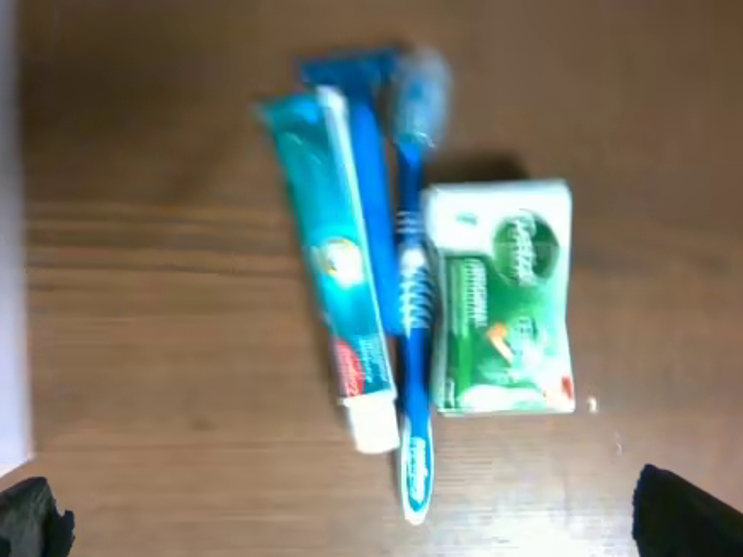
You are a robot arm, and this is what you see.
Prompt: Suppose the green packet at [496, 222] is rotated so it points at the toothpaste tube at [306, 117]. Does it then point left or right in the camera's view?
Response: Left

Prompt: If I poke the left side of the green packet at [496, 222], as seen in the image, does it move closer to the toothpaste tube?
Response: No

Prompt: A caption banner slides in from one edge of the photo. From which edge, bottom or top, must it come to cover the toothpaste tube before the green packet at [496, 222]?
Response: Top

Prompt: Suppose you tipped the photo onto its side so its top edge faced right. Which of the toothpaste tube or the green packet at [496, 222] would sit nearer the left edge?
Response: The green packet

